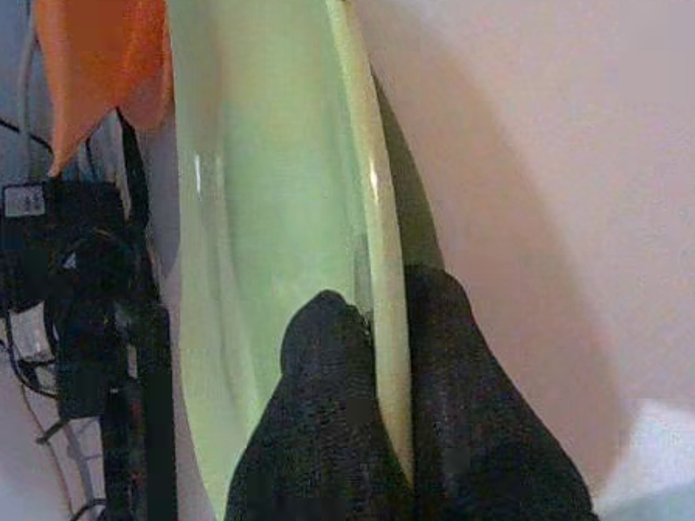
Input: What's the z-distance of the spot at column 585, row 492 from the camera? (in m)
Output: 0.062 m
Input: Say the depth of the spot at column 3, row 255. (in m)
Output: 0.563 m
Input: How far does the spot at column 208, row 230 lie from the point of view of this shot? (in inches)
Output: 9.3 in
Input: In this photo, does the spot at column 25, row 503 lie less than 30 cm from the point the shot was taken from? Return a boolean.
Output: False
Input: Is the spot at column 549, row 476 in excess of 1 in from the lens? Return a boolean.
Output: True
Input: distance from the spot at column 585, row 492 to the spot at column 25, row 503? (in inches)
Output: 26.7 in
